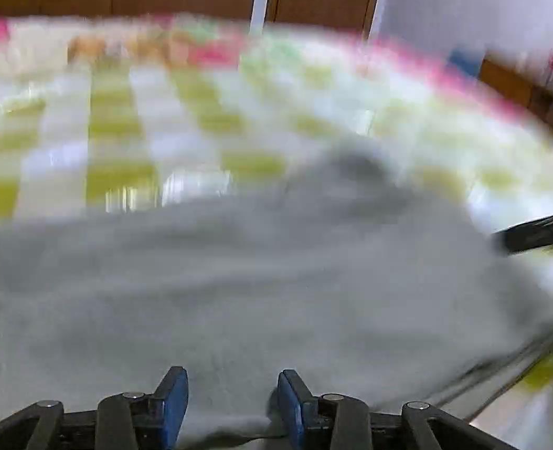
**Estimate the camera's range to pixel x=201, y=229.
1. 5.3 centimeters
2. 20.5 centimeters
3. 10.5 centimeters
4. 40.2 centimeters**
2.

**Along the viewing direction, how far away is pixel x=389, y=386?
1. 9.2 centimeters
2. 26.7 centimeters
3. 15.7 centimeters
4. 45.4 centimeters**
3.

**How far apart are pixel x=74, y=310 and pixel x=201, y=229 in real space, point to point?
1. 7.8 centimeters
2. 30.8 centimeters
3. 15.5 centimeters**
1.

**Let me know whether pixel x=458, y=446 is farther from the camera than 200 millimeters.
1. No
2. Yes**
1.

